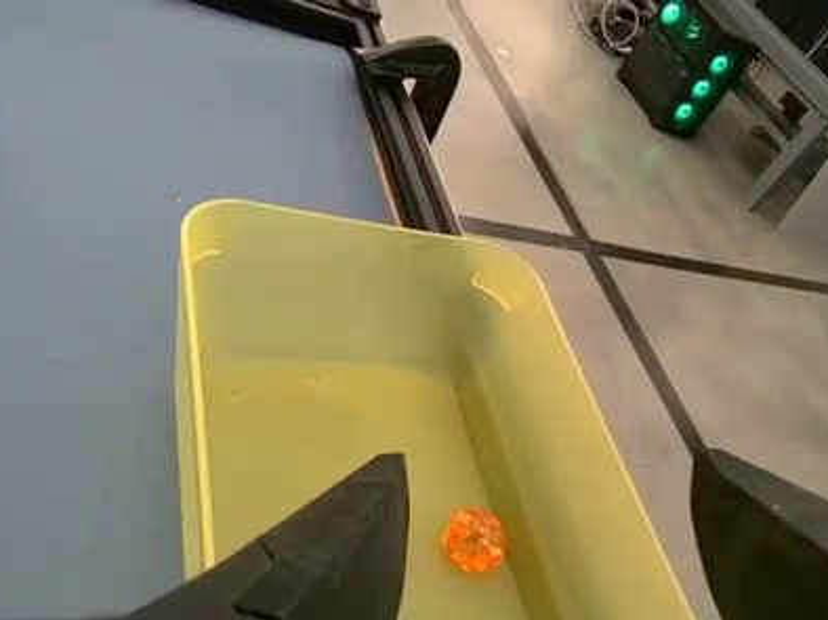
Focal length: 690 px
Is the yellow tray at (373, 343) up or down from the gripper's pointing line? down
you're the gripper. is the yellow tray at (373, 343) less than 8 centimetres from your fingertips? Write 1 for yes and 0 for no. 0
